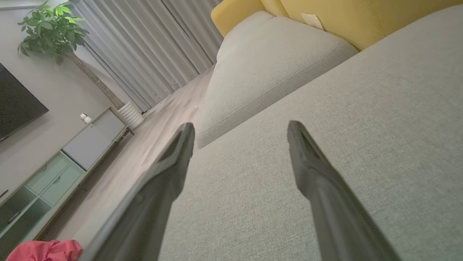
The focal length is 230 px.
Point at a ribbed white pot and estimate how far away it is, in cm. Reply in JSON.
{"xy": [130, 112], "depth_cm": 346.6}
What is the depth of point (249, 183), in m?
0.308
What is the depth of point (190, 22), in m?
3.686
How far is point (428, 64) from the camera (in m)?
0.293
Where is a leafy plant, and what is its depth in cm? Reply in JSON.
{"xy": [48, 24], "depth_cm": 286.8}
